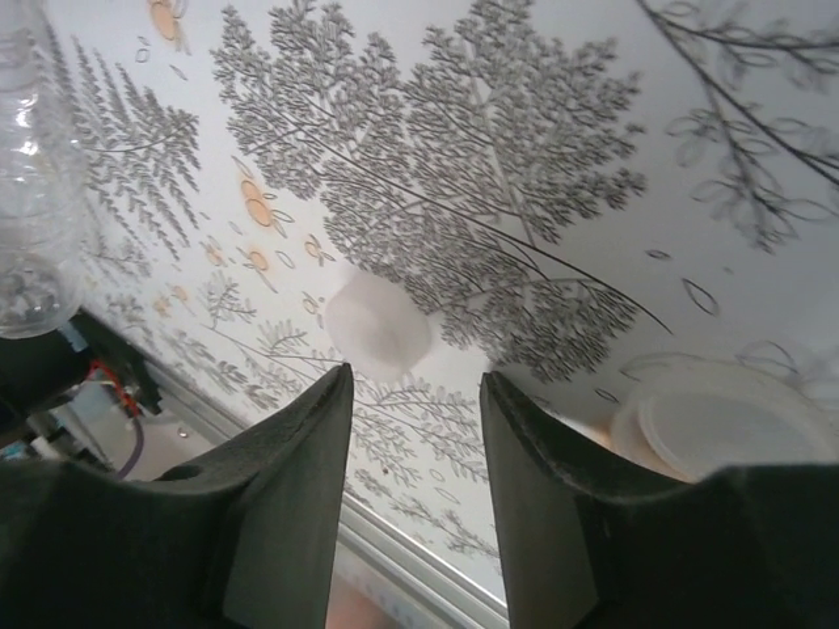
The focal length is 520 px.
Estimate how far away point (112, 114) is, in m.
0.197
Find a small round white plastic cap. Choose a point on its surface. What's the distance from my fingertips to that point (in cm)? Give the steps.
Where the fingertips would meet: at (416, 378), depth: about 14.9 cm
Small round white plastic cap: at (378, 328), depth: about 16.8 cm
Forward = object depth - fingertip depth = 16.8 - 14.9 = 1.9 cm
Right of the fingertips: about -1.3 cm
Down from the fingertips: about -1.4 cm
Straight-line distance = sqrt(forward^2 + right^2 + down^2) = sqrt(1.9^2 + (-1.3)^2 + (-1.4)^2) = 2.7 cm
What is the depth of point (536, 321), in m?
0.127
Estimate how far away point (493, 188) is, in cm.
11.3
